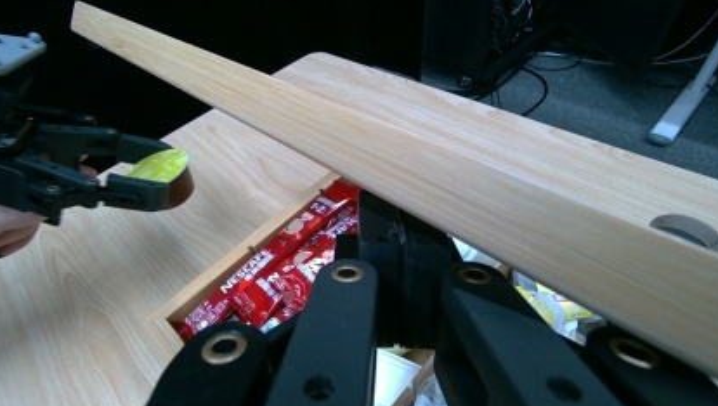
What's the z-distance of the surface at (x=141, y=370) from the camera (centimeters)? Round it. Somewhere near 29cm.
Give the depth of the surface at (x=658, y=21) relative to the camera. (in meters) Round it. Looks like 1.21m.
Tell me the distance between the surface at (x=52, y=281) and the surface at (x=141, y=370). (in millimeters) It's about 160mm.
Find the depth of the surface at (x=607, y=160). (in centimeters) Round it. The depth is 38cm.
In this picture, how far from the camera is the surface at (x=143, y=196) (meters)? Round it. It's about 0.26m away.
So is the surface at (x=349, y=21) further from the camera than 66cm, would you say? Yes
